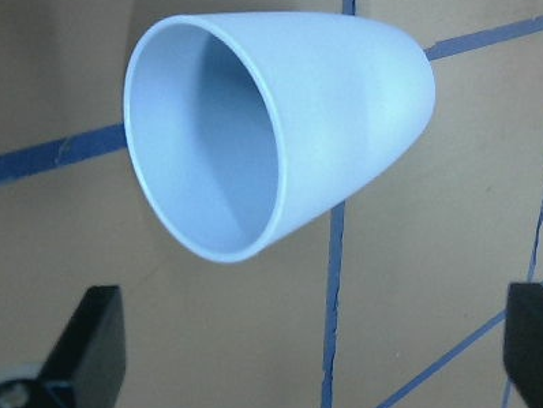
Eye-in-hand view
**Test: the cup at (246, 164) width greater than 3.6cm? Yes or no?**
Yes.

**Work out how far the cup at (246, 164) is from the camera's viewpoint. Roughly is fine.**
24cm.

